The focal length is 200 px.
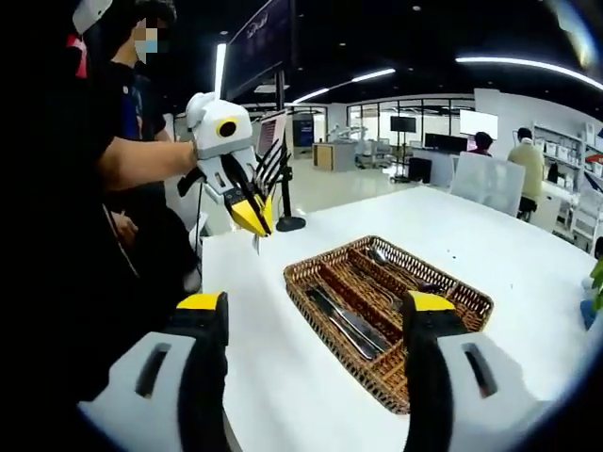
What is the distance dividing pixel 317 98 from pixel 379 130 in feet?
7.302

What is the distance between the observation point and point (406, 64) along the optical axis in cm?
324.4

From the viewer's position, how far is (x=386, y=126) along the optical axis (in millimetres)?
5558

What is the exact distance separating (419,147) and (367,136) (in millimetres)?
1944

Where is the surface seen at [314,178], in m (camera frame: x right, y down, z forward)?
(0.060, -0.797, 4.987)

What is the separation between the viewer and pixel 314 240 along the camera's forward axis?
22.78 inches

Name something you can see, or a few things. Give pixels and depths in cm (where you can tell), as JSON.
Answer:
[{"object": "monitor stand", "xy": [291, 224], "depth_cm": 65.4}, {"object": "basket", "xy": [377, 391]}]

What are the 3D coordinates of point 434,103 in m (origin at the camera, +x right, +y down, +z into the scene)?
(3.590, -3.128, 4.396)

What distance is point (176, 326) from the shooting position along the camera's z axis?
6.3cm

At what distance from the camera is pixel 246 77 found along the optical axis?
2.255 feet

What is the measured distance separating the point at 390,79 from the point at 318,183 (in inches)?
140.87

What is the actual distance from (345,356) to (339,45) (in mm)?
4358

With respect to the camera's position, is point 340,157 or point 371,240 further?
point 340,157

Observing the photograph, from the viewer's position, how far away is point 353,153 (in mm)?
5614

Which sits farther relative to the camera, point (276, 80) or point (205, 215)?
point (205, 215)

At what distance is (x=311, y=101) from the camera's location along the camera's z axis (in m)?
5.838

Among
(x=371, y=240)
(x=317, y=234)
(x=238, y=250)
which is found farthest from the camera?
(x=317, y=234)

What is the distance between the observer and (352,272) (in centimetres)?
42.6
